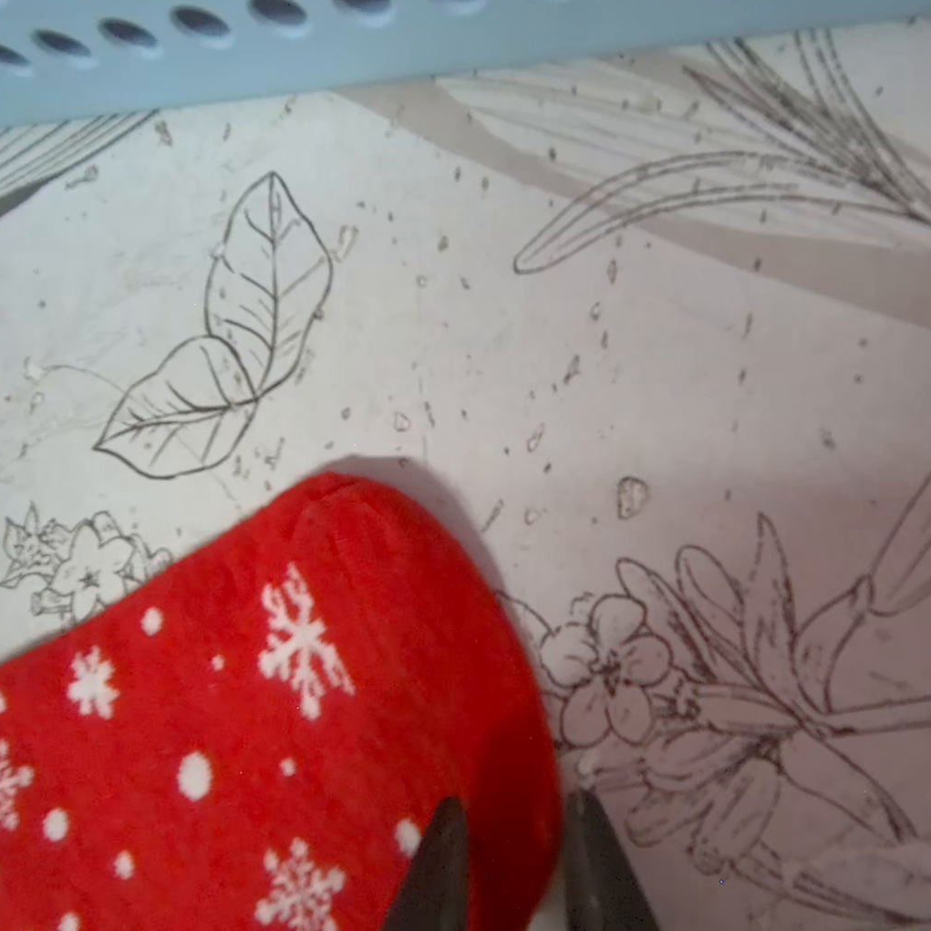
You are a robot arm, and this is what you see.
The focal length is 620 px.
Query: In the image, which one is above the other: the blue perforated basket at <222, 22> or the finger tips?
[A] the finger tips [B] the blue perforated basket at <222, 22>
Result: B
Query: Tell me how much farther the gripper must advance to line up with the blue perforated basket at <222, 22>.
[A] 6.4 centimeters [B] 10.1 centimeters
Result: A
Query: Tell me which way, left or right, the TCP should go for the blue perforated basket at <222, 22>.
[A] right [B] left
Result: B
